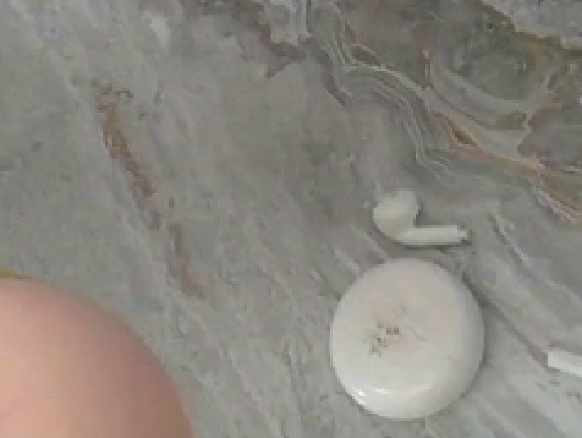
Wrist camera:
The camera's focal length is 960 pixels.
**Determine the physical width of the white round disc @ x=407, y=336.
A. 5 cm B. 2 cm**
A

**Estimate the camera's range to the white round disc @ x=407, y=336.
A. 14 cm B. 114 cm C. 29 cm D. 57 cm**
C

